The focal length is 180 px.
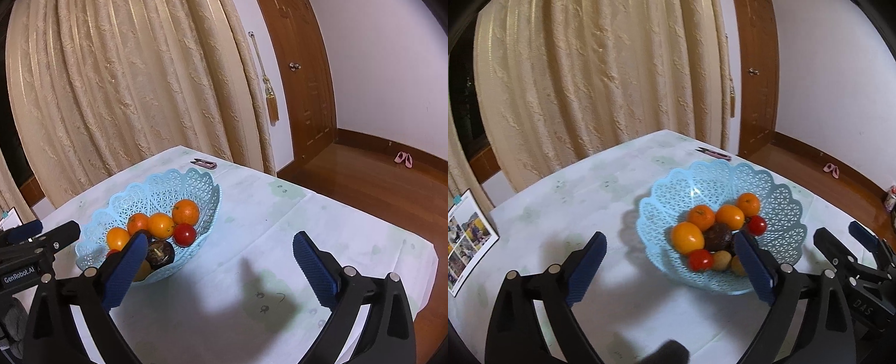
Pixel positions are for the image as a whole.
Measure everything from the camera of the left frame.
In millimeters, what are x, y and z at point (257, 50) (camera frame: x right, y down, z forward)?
(236, -881, 970)

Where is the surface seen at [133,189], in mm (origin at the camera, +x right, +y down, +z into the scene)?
(-157, 13, 289)

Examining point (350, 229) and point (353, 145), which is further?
point (353, 145)

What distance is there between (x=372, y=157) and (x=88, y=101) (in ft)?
7.809

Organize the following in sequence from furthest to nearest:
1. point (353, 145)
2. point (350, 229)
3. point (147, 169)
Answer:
1. point (353, 145)
2. point (147, 169)
3. point (350, 229)

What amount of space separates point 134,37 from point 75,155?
0.585m

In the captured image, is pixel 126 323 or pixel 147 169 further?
pixel 147 169

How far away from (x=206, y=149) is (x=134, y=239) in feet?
2.770

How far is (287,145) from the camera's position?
1.421 m

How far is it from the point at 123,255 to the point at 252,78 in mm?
964

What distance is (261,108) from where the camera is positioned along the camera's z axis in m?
0.913

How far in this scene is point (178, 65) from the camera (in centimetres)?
67.8

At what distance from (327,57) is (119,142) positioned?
2269 mm

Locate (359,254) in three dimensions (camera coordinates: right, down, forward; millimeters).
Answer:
(139, 73, 136)

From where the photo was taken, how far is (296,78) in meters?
1.280

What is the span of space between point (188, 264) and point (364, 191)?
5.139 feet

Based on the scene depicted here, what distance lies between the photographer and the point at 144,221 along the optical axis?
23.1cm

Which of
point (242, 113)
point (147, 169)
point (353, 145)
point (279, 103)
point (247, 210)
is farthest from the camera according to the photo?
point (353, 145)

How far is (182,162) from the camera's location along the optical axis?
18.45 inches

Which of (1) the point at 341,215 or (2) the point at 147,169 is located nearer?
(1) the point at 341,215

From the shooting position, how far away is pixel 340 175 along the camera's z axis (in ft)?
4.711

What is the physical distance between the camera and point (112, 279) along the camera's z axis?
6.0 cm

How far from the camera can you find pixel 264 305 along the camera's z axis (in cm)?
12.9
